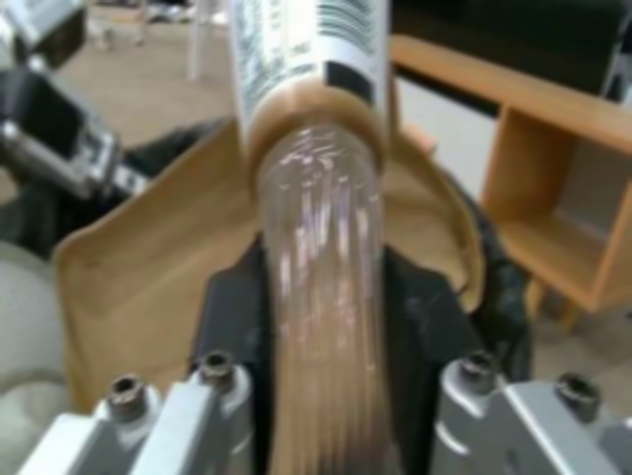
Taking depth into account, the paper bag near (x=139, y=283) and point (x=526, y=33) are 144cm apart.
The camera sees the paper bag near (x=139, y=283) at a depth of 20cm.
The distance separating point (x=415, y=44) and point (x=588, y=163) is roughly 60cm.
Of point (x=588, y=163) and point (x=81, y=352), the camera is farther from point (x=588, y=163).
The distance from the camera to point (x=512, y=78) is 128cm.
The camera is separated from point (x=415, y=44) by 155cm.
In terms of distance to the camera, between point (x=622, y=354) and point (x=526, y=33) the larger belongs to point (x=526, y=33).
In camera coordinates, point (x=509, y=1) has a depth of 143cm.
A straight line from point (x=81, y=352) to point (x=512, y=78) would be 130cm long.
